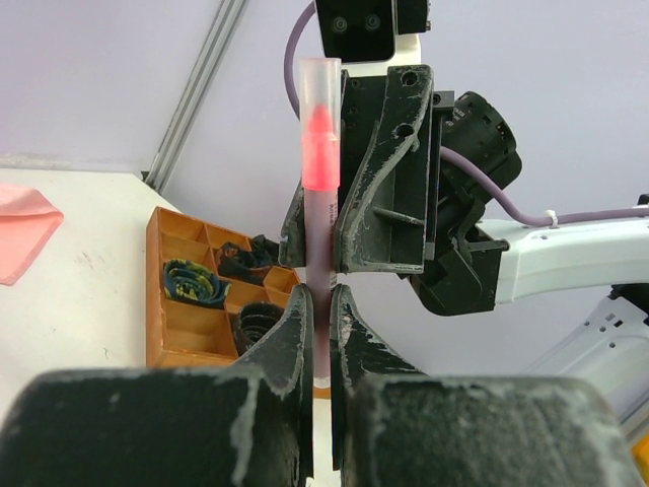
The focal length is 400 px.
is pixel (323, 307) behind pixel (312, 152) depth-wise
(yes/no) yes
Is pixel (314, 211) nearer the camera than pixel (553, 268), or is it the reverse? pixel (314, 211)
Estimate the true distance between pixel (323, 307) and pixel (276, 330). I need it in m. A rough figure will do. 0.04 m
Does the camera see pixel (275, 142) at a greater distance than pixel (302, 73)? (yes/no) yes
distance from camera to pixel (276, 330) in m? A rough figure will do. 0.10 m
